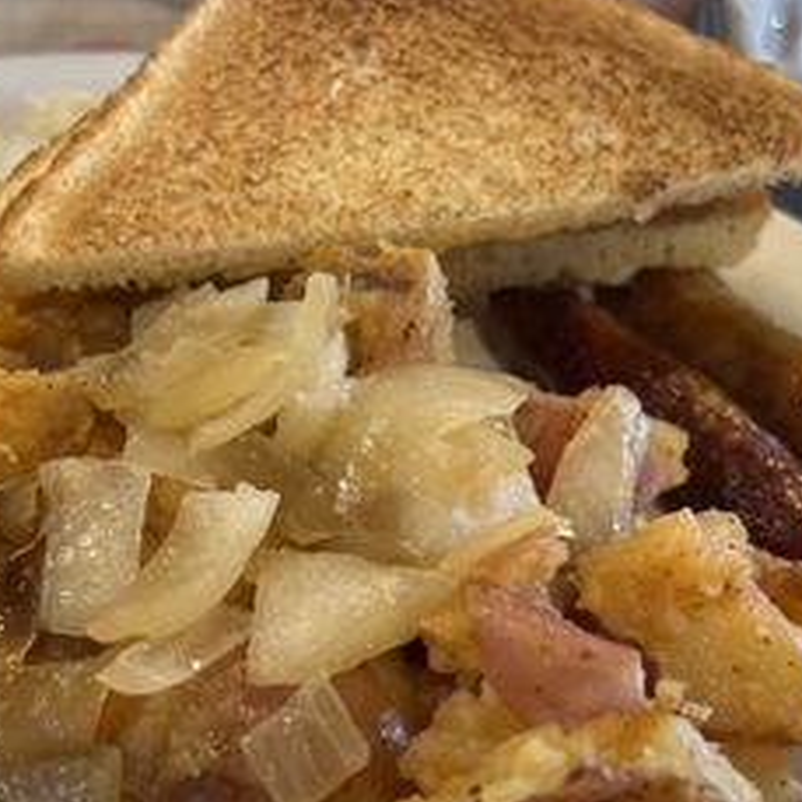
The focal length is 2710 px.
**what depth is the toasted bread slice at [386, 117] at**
Approximately 451 millimeters.

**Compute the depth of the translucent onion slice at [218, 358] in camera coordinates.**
Depth: 353 millimeters.

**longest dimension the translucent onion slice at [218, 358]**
I'd guess 33 millimeters.

